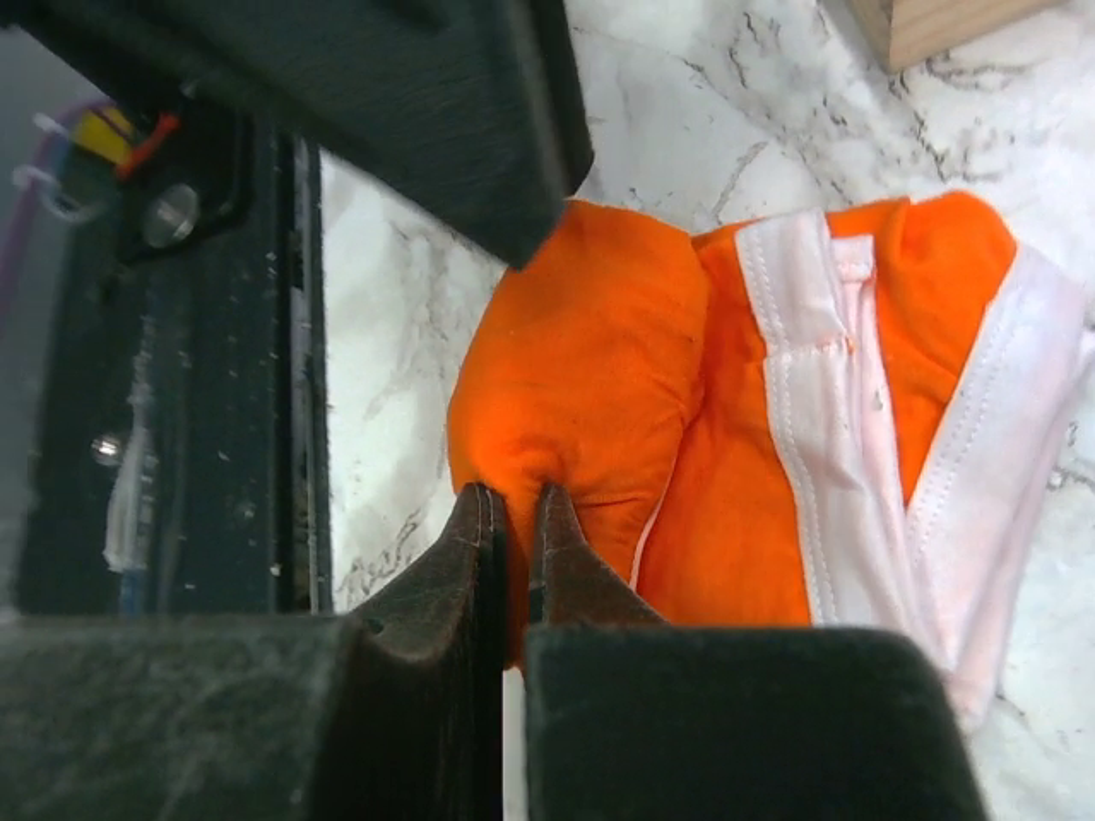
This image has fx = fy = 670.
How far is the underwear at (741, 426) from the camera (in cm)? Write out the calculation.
Actual size ≈ 12.5 cm
Edges: (459, 383), (1048, 473)
Size in pixels = √((1048 − 459)² + (473 − 383)²) = 596 px
Depth = focal length × actual size / size in pixels = 670 × 12.5 / 596 = 14.1 cm
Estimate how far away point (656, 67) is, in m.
0.215
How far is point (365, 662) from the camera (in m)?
0.040
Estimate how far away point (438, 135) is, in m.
0.097
